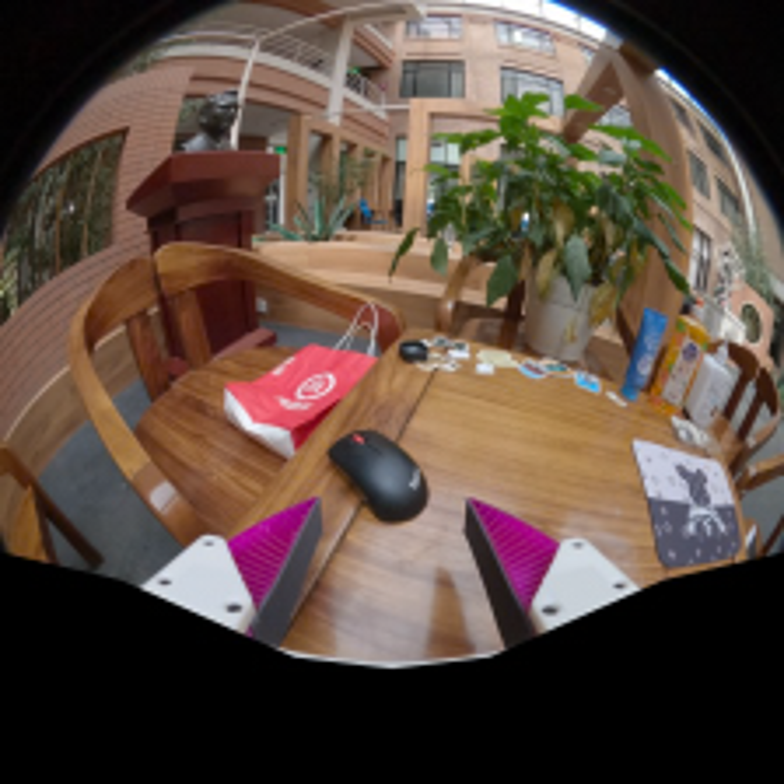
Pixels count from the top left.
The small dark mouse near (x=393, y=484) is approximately 5 centimetres in width.
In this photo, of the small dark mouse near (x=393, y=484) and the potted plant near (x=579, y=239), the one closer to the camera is the small dark mouse.
